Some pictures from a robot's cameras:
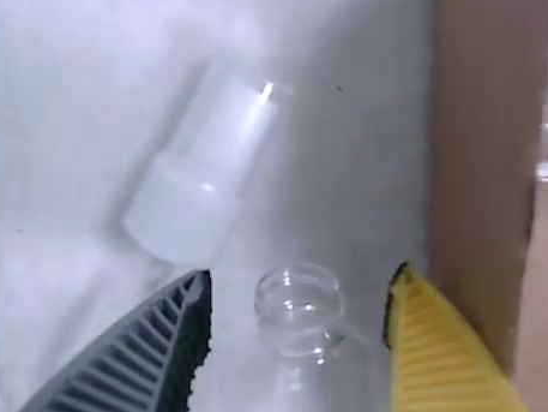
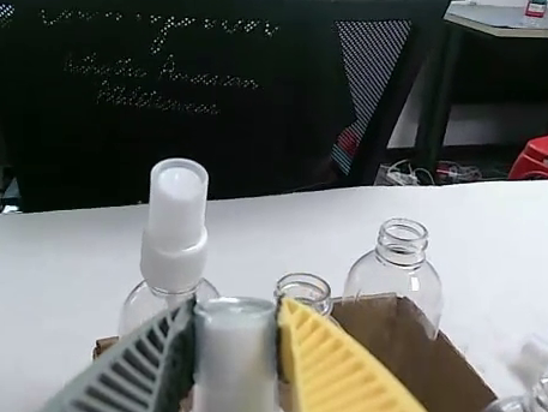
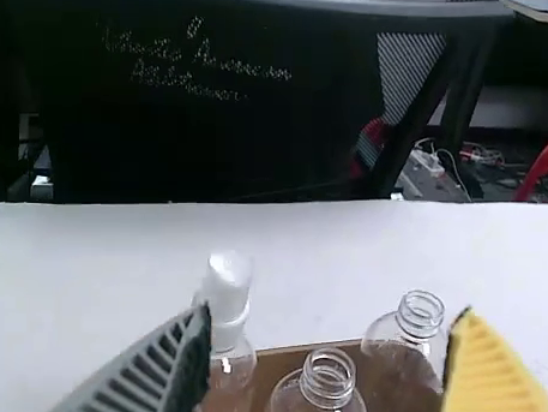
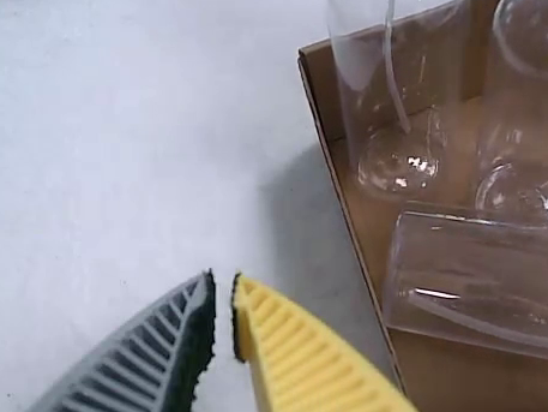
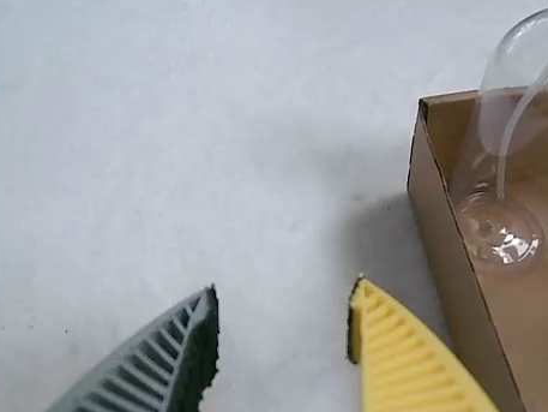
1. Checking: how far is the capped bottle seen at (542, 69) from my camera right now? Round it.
6 in
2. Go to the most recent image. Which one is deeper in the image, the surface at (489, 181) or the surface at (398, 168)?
the surface at (398, 168)
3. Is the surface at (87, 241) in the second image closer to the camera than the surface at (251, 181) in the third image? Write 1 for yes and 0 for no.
1
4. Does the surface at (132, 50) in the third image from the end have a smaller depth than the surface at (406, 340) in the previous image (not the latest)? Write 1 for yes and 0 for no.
0
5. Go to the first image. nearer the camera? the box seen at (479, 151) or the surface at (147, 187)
the box seen at (479, 151)
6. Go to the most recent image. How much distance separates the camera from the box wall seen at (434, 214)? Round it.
8 in
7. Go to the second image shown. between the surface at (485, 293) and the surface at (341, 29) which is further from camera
the surface at (341, 29)
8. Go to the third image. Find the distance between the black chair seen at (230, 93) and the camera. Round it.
23 in
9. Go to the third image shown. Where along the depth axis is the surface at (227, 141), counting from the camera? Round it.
25 in
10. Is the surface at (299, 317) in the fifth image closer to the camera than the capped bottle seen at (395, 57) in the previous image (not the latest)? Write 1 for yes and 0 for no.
0
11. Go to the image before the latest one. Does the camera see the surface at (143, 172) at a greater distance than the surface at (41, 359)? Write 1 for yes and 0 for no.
1
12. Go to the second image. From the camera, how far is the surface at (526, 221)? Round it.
18 in
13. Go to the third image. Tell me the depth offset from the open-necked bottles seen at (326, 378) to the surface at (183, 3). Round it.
10 in
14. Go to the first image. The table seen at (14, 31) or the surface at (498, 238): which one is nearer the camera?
the surface at (498, 238)
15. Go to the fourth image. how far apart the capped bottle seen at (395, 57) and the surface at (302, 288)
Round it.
4 in
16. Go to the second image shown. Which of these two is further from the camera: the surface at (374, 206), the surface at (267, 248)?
the surface at (374, 206)
